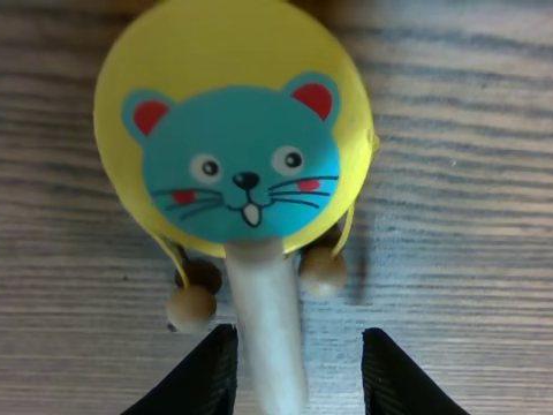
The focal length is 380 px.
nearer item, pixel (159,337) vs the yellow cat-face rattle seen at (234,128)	the yellow cat-face rattle seen at (234,128)
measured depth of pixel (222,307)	105 mm
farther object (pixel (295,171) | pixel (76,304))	pixel (76,304)
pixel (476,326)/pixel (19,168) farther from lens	pixel (476,326)
